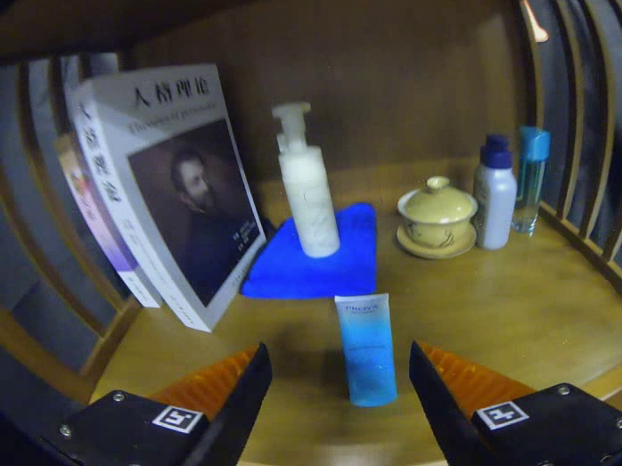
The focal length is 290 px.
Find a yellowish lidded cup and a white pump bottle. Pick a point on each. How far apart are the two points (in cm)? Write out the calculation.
Yellowish lidded cup: at (437, 214), depth ≈ 26.5 cm
White pump bottle: at (307, 184), depth ≈ 26.5 cm
Gap in the image plane ≈ 12.5 cm
Depth gap = 26.5 − 26.5 = 0.0 cm
Straight-line distance = √(gap in the image plane² + depth gap²) = √(12.5² + 0.0²) = 12.5 cm
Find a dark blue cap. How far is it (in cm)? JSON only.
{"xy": [495, 153], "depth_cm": 23.8}
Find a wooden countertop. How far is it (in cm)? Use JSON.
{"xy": [515, 314], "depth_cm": 20.9}
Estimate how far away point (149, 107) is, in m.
0.17
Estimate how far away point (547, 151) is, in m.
0.24
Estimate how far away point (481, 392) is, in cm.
8.2
